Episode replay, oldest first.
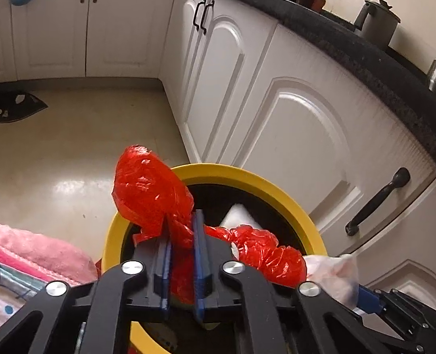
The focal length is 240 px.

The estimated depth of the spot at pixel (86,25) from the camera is 87.4 cm.
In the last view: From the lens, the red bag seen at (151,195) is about 9.9 cm away.
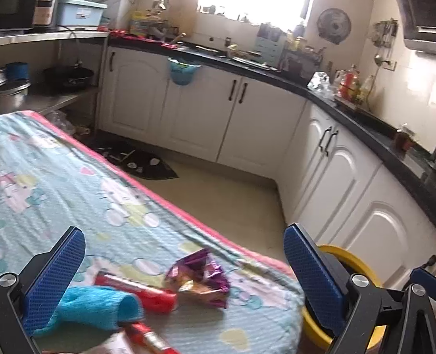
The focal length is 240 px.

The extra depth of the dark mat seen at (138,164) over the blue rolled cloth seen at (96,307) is 127.9 cm.
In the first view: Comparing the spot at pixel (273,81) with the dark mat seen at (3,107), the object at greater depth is the dark mat seen at (3,107).
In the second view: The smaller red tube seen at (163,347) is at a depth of 18.4 cm.
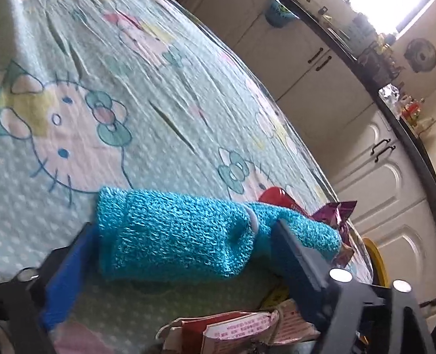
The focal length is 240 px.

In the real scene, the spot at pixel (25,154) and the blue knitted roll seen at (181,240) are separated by 10.0 cm, point to point.
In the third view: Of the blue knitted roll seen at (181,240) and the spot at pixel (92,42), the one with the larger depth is the spot at pixel (92,42).
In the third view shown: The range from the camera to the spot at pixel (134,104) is 17.5 cm.
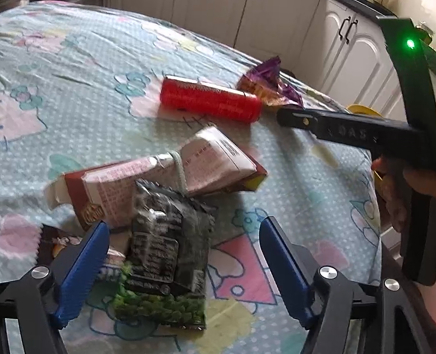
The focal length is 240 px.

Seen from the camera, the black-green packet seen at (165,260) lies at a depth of 10.7 cm.
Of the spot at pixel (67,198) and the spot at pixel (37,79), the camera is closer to the spot at pixel (67,198).
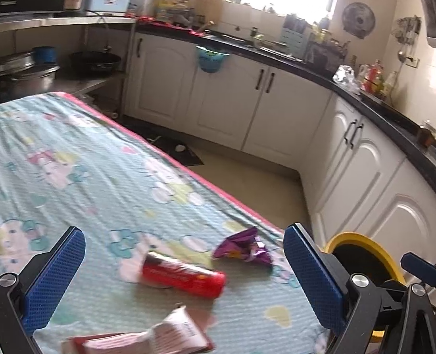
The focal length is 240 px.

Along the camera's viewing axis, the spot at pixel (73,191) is 29.8 cm out.
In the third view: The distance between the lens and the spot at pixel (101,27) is 19.8 cm.
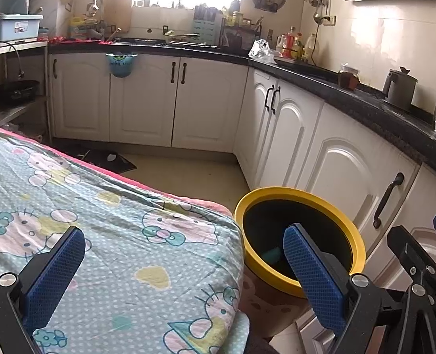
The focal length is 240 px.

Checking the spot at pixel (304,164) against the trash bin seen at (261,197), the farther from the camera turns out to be the spot at pixel (304,164).
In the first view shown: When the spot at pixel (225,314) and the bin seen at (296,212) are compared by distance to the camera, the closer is the spot at pixel (225,314).
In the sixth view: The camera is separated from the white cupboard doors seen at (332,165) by 62.1 cm.
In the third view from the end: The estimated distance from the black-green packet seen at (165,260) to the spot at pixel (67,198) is 6.6 cm.
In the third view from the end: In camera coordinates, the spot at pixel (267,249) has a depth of 11.0 cm.
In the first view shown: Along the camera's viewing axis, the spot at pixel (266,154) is 49.2 cm out.
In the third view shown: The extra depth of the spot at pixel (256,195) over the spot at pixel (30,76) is 9.2 cm.
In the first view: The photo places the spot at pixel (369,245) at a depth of 28.0 cm.
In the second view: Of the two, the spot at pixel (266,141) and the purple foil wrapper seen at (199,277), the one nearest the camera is the purple foil wrapper seen at (199,277).
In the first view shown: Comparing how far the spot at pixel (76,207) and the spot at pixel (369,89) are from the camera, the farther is the spot at pixel (76,207).
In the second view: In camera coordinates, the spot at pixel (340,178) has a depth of 87.4 cm.
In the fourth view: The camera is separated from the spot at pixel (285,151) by 22.4 cm.
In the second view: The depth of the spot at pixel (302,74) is 165.1 cm.
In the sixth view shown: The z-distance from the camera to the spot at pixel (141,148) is 154.4 cm.
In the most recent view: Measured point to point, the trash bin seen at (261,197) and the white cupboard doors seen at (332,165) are 27.1 cm apart.
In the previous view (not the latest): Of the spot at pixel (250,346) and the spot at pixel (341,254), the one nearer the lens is the spot at pixel (250,346).
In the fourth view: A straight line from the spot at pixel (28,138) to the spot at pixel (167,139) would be 11.8 cm long.
